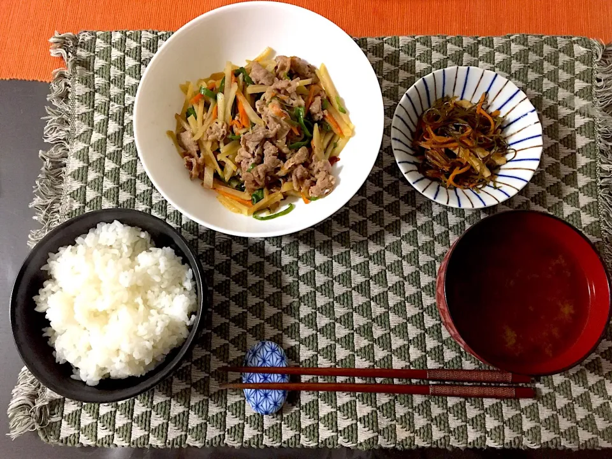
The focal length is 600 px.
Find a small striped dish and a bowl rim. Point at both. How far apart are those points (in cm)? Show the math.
Small striped dish: at (512, 128), depth: about 43.3 cm
Bowl rim: at (145, 380), depth: about 39.1 cm
Gap across the image: about 30.7 cm
Depth gap = 43.3 - 39.1 = 4.2 cm
Total distance = sqrt(gap across the image^2 + depth gap^2) = sqrt(30.7^2 + 4.2^2) = 31.0 cm
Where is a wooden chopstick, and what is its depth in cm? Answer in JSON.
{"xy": [393, 390], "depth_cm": 41.0}
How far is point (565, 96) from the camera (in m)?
0.466
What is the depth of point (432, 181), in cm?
42.9
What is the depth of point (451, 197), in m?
0.421
